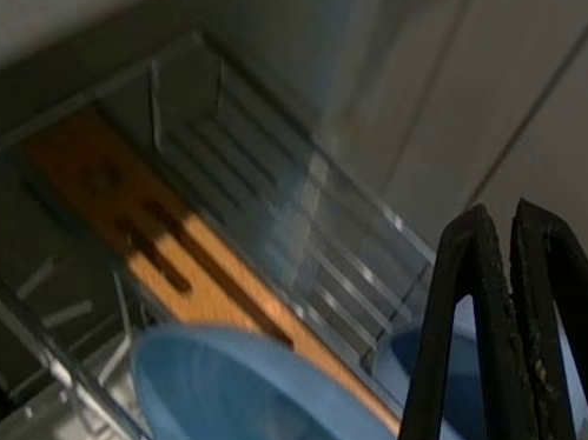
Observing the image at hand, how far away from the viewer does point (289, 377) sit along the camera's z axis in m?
0.337

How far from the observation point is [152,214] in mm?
460

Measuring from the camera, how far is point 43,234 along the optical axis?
1.602 ft

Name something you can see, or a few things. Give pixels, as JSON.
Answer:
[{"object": "plate", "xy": [252, 438]}]

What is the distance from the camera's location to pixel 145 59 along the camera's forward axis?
0.498 m

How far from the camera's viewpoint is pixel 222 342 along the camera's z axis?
13.82 inches

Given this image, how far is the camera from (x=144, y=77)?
0.511m

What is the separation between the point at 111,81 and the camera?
1.554 ft
